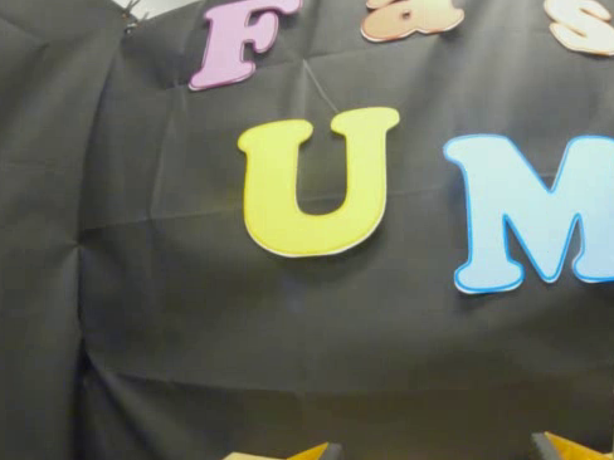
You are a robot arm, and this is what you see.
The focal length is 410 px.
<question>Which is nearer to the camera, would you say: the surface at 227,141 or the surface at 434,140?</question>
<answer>The surface at 434,140 is in front.</answer>
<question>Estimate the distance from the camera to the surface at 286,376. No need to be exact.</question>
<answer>Somewhere near 744 mm.</answer>
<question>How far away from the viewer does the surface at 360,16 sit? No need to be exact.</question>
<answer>Looks like 851 mm.</answer>
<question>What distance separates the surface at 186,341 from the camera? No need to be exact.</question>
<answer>828 mm.</answer>
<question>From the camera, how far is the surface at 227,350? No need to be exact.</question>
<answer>About 793 mm.</answer>
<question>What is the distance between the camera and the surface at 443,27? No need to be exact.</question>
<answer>Around 795 mm.</answer>
